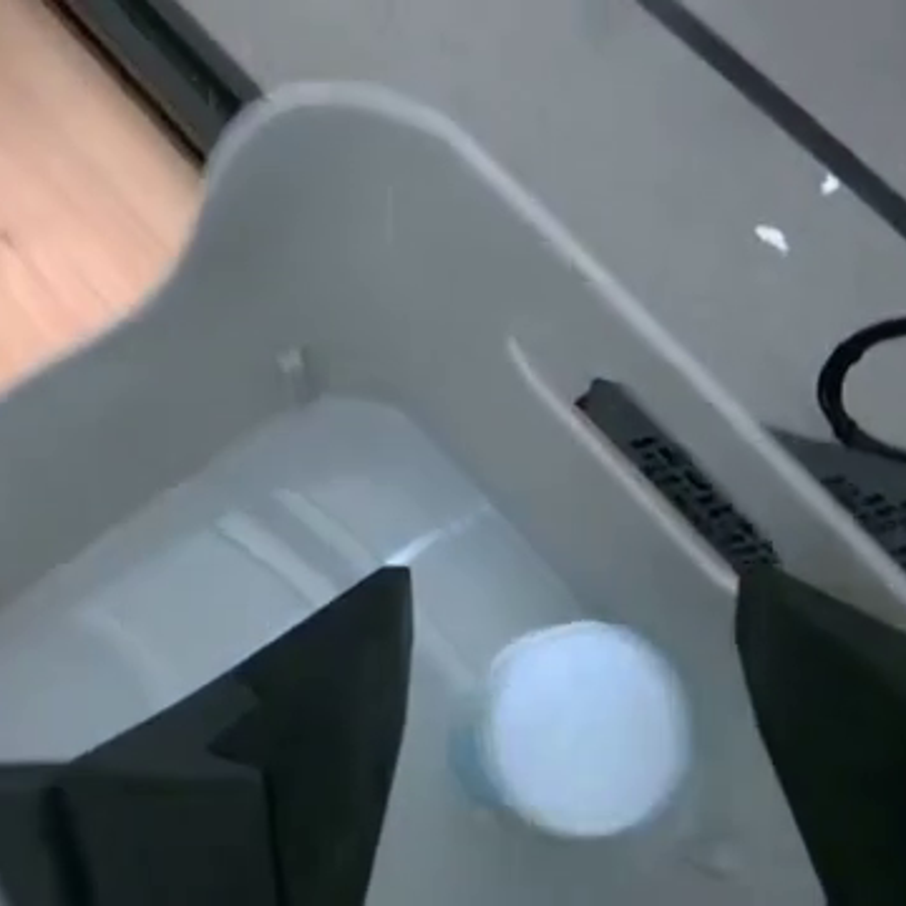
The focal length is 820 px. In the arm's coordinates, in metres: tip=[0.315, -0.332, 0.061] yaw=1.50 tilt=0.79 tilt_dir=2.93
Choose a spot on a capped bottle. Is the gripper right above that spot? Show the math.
Capped bottle: pixel (572, 731)
Where the gripper would land: (561, 607)
Gap right in the image ~ 0.000 m
Gap up in the image ~ -0.017 m
Image right, in the arm's axes = (cos(yaw), sin(yaw)) = (cos(1.50), sin(1.50)) = (0.071, 0.997)
Image up, in the arm's axes = (-sin(yaw), cos(yaw)) = (-0.997, 0.071)
Move = gap right * image right + gap up * image up = 0.000 * (0.071, 0.997) + (-0.017) * (-0.997, 0.071) = (0.017, -0.001) m
Target = tip + move = (0.315, -0.332) + (0.017, -0.001) = (0.332, -0.333) m
Distance to move = sqrt(0.017**2 + (-0.001)**2) = 0.017 m
Lined up (within 0.02 m)? 0.017 < 0.02, so yes
